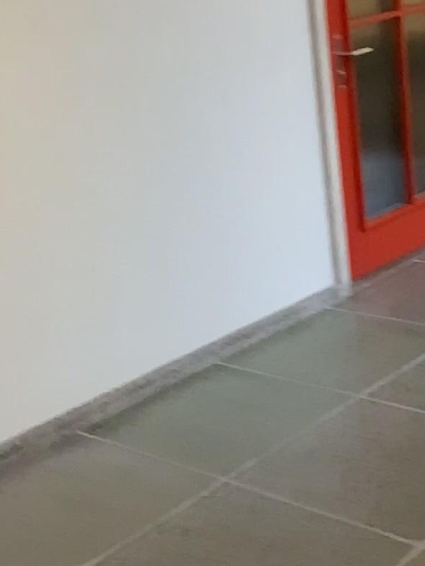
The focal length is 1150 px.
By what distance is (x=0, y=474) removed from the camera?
142 inches

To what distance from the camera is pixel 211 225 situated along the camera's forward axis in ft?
14.0

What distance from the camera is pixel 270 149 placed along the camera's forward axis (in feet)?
14.6

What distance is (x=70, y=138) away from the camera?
373 centimetres

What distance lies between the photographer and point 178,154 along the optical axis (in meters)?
4.09

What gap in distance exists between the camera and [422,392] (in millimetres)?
3788

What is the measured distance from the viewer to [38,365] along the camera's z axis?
376 centimetres

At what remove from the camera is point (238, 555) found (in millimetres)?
2980

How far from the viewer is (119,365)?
4017 mm
